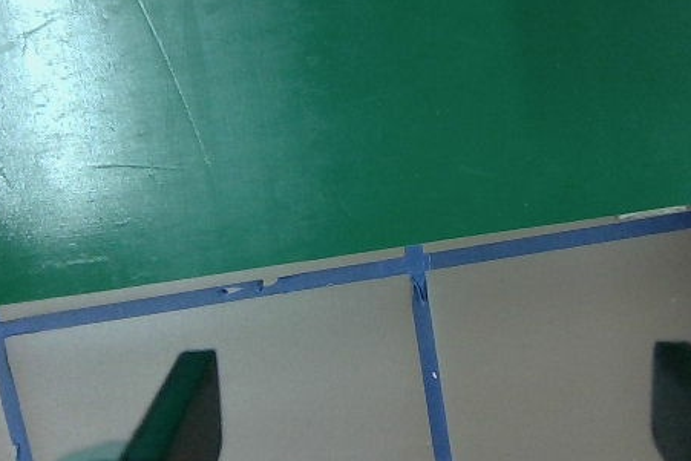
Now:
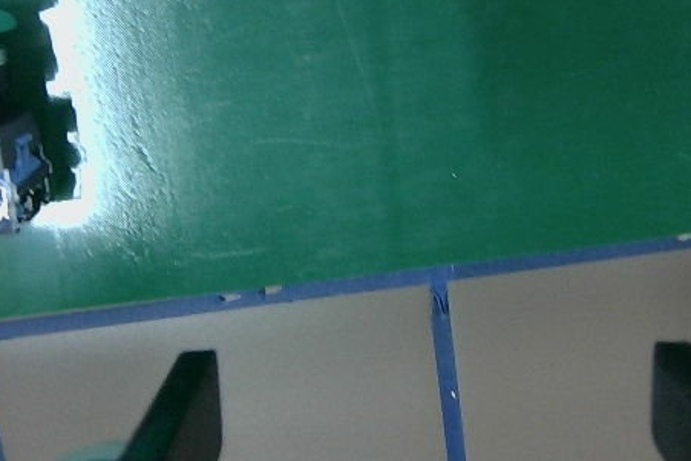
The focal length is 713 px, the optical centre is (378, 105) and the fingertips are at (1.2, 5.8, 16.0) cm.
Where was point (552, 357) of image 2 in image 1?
[523, 339]
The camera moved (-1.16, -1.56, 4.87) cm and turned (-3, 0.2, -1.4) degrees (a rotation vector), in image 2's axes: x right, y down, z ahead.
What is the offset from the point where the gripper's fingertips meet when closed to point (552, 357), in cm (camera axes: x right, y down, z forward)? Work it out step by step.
Same point in image 1: (523, 339)
Lens distortion: small
With the camera's turn undone = (523, 339) rotated by (3, -0.2, 1.4) degrees = (513, 302)
Disparity in y = 302 − 357 = -55 px
Pixels from centre = 302 − 105 = 197 px
Depth = (focal length × move down − pixels from centre × move ahead) ÷ disparity = (713 × (-1.56) − 197 × 4.87) ÷ (-55) = (-1112.28 − 959.39) ÷ (-55) = -2071.67 ÷ (-55) = 37.7 cm
Right of the camera = (x − centre x) × depth ÷ focal length = (552 − 378) × 37.7 ÷ 713 = 9.2 cm
Down from the camera = (y − centre y) × depth ÷ focal length = (357 − 105) × 37.7 ÷ 713 = 13.3 cm
From the fingertips = (right, down, depth) − fingertips = (9.2, 13.3, 37.7) − (1.2, 5.8, 16.0) = (8.0, 7.5, 21.7) cm
Would the fingertips close on that exact spot? no
